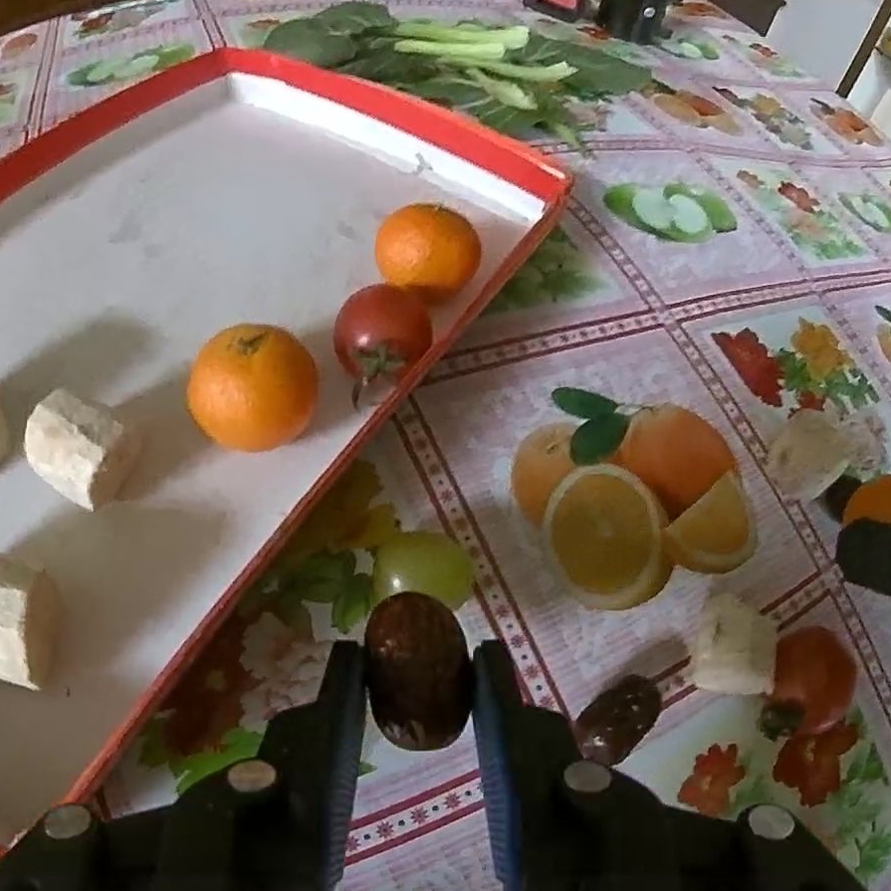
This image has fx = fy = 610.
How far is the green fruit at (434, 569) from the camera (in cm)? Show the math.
Physical size ≈ 2.6 cm
Endpoints: (371, 569), (474, 570)
Size in pixels = sqrt((474 - 371)^2 + (570 - 569)^2) = 103 px
Distance = focal length * physical size / size in pixels = 610 * 2.6 / 103 = 15.4 cm
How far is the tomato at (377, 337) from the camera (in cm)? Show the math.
Physical size ≈ 2.9 cm
Endpoints: (336, 354), (430, 317)
Size in pixels = sqrt((430 - 336)^2 + (354 - 317)^2) = 101 px
Distance = focal length * physical size / size in pixels = 610 * 2.9 / 101 = 17.5 cm
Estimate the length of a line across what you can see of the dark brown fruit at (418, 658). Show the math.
Physical size ≈ 3.2 cm
Endpoints: (415, 592), (424, 751)
Size in pixels = sqrt((424 - 415)^2 + (751 - 592)^2) = 159 px
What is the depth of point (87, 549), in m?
0.145
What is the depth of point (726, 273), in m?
0.248
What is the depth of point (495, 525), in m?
0.177
